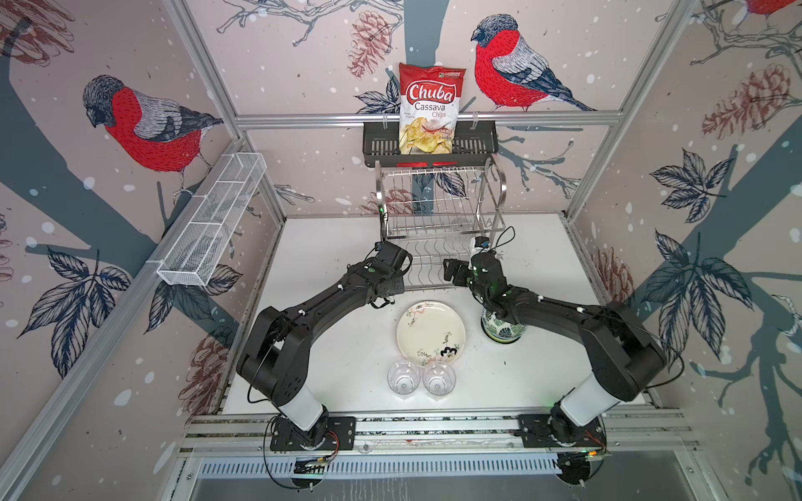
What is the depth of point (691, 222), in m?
0.722
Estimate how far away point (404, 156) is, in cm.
90.4
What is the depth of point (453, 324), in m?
0.894
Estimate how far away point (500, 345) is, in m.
0.846
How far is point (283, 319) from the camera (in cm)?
48.1
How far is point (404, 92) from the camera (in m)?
0.844
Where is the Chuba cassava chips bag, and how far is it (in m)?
(430, 97), 0.841 m
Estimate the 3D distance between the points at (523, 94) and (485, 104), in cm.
11.2
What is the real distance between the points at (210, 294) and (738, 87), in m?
1.338
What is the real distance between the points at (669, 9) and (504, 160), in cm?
53.7
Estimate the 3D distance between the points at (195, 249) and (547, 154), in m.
1.114
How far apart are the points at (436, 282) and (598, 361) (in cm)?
54.4
